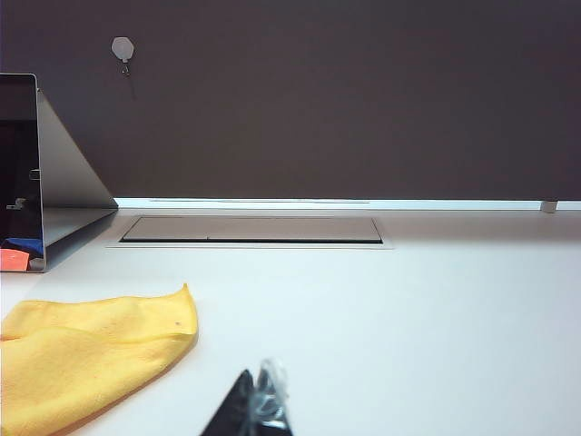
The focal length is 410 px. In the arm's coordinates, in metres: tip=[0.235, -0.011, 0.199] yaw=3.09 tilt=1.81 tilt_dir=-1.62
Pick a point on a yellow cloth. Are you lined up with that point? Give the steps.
Yellow cloth: at (75, 356)
Where the gripper would land, going straight down: below the image
Error right in the image ≈ -0.173 m
Error up in the image ≈ 0.199 m
Image right, in the arm's axes = (cos(yaw), sin(yaw)) = (cos(3.09), sin(3.09)) = (-0.999, 0.052)
Image up, in the arm's axes = (-sin(yaw), cos(yaw)) = (-0.052, -0.999)
Move = error right × image right + error up × image up = -0.173 × (-0.999, 0.052) + 0.199 × (-0.052, -0.999) = (0.162, -0.208) m
New position = tip + move = (0.235, -0.011) + (0.162, -0.208) = (0.397, -0.219) m
Length of the move = √(0.162² + (-0.208)²) = 0.264 m
Lined up (within 0.02 m)? 0.264 ≥ 0.02, so no
